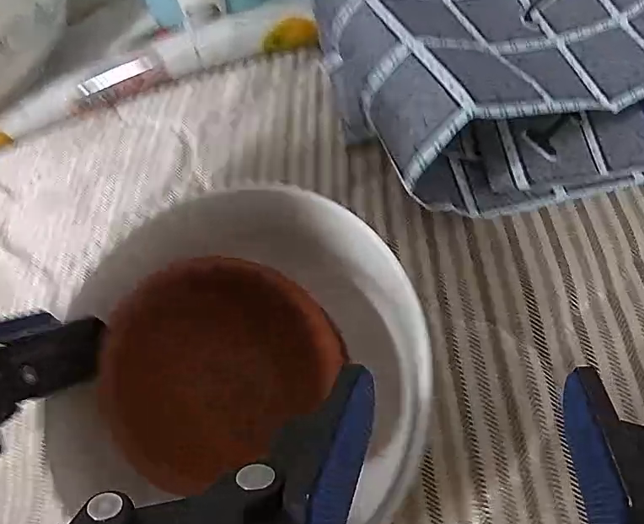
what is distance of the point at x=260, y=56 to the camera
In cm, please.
around 30.2 centimeters
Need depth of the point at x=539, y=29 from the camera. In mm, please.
around 205 millimeters
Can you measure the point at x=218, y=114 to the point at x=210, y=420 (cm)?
around 19.4 centimeters
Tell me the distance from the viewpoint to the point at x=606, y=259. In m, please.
around 0.179 meters
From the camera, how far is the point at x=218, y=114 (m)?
around 0.286 meters
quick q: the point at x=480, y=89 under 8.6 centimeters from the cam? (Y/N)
N
